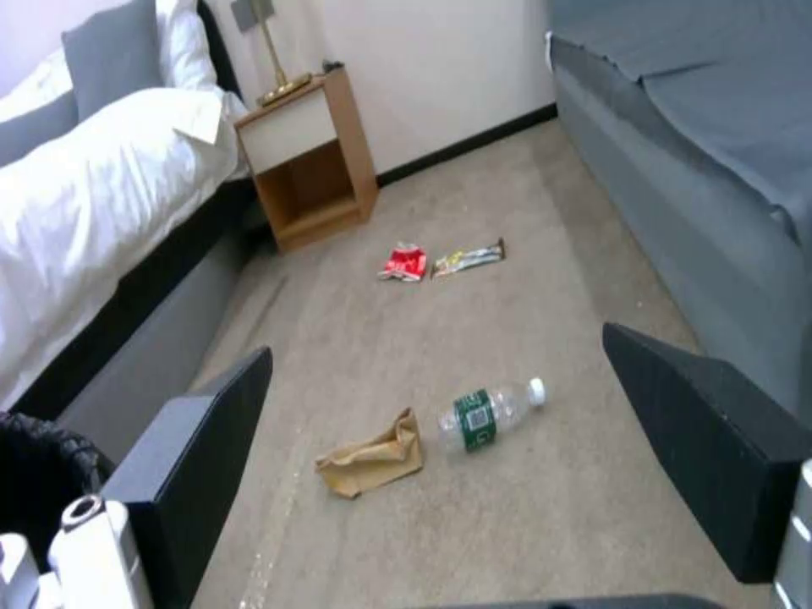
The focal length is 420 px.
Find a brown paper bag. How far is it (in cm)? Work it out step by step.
Position in the image: (356, 468)
Endpoints: (329, 486), (419, 435)
Size in pixels = √((419 - 329)² + (486 - 435)²) = 103 px
Actual size ≈ 16.8 cm
Depth = focal length × actual size / size in pixels = 420 × 16.8 / 103 = 68.5 cm
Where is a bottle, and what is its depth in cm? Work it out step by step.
Position in the image: (483, 413)
Endpoints: (440, 436), (544, 388)
Size in pixels = √((544 - 440)² + (436 - 388)²) = 115 px
Actual size ≈ 18.0 cm
Depth = focal length × actual size / size in pixels = 420 × 18.0 / 115 = 65.7 cm
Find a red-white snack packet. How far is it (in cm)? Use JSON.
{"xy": [407, 259], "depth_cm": 123.6}
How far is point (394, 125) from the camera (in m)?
1.860
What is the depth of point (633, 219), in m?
0.853
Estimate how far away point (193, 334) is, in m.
1.307
